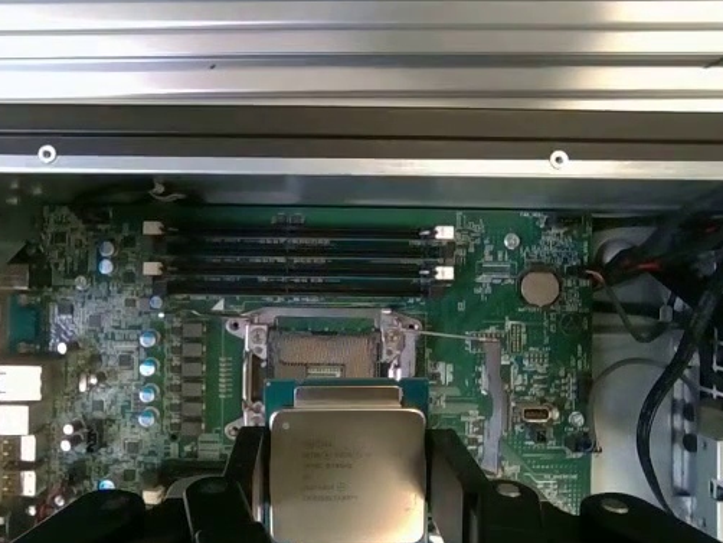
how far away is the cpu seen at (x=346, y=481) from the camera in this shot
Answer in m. 0.138m
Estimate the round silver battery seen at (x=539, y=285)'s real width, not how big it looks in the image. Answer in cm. 2.2cm
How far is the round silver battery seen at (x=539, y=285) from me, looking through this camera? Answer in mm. 300mm
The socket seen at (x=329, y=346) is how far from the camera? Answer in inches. 11.7in
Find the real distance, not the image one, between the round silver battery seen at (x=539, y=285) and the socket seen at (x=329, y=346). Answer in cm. 11.6cm
